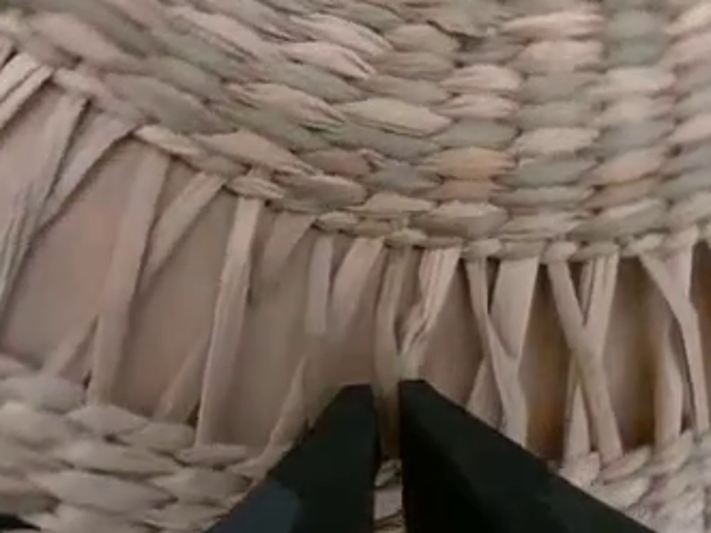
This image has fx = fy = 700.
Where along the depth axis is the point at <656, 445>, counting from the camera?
The range from the camera to the point at <656, 445> is 120 mm.

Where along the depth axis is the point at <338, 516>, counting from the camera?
The range from the camera to the point at <338, 516> is 63 mm.

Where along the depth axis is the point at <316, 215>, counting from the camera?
The range from the camera to the point at <316, 215> is 106 mm.

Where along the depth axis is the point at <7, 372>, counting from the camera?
The range from the camera to the point at <7, 372> is 95 mm.

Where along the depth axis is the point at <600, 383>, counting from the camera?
The range from the camera to the point at <600, 383> is 116 mm.

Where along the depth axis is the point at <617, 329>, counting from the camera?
The range from the camera to the point at <617, 329> is 119 mm.

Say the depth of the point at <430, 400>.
The depth of the point at <430, 400> is 94 mm.

